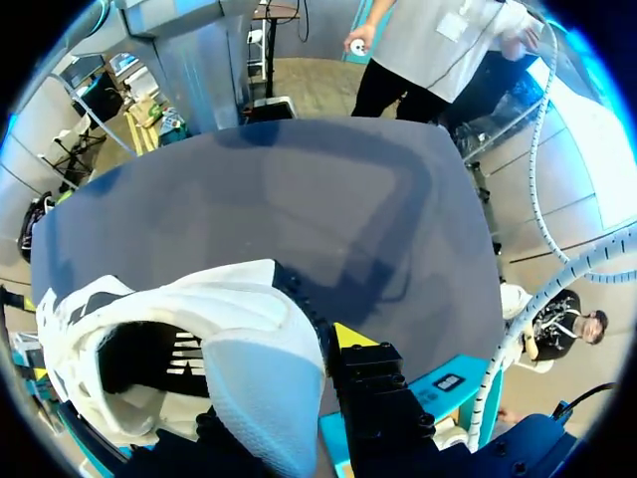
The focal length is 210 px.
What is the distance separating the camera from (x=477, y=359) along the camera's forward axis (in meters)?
0.314

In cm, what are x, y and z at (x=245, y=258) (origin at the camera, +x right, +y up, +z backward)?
(-12.5, -2.5, -35.3)

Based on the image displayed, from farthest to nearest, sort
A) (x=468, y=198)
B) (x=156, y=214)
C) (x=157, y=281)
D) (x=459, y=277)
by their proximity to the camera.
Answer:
(x=468, y=198)
(x=459, y=277)
(x=156, y=214)
(x=157, y=281)

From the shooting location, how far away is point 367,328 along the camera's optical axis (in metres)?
0.361

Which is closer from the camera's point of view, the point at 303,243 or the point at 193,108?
the point at 303,243

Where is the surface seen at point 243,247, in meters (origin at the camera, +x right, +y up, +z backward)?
(-0.130, -0.006, -0.357)

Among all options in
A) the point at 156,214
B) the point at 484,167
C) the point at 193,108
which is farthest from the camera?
the point at 484,167

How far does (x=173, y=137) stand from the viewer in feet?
2.751

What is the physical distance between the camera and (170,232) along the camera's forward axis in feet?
1.107

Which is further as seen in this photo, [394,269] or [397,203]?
[397,203]

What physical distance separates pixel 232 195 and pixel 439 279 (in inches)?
18.46

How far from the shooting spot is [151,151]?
36.0cm

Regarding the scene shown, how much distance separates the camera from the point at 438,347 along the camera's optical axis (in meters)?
0.375

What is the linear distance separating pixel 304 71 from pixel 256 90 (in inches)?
22.06

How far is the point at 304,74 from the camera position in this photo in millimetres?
1505

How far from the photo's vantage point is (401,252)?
406 millimetres

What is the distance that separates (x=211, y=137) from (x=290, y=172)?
0.691ft

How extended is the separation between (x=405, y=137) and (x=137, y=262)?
70.7cm

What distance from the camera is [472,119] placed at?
1.244m

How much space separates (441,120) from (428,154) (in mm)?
1649

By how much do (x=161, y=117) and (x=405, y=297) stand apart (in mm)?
2097

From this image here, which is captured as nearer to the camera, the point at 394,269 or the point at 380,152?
the point at 394,269

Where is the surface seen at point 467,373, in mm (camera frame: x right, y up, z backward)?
(308, -266, -286)
